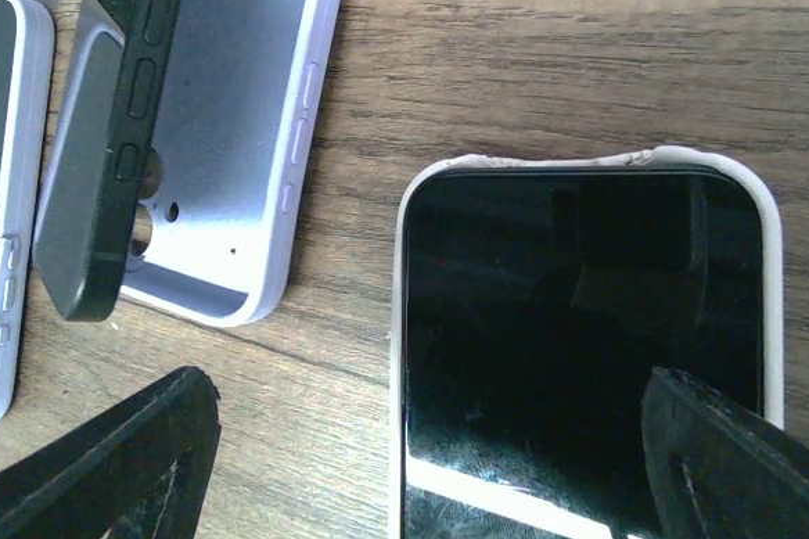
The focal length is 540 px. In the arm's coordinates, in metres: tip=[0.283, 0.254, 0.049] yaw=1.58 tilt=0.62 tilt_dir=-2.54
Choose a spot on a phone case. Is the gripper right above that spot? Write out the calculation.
Phone case: at (668, 155)
Going straight down, the gripper lands at: (469, 374)
Offset right in the picture ≈ 0.040 m
Offset up in the picture ≈ 0.046 m
Picture right, in the arm's axes = (cos(yaw), sin(yaw)) = (cos(1.58), sin(1.58)) = (-0.009, 1.000)
Picture up, in the arm's axes = (-sin(yaw), cos(yaw)) = (-1.000, -0.009)
Move = offset right × picture right + offset up × picture up = 0.040 × (-0.009, 1.000) + 0.046 × (-1.000, -0.009) = (-0.046, 0.040) m
Target = tip + move = (0.283, 0.254) + (-0.046, 0.040) = (0.237, 0.294) m
Distance to move = √((-0.046)² + 0.040²) = 0.061 m
Lined up (within 0.02 m)? 0.061 ≥ 0.02, so no
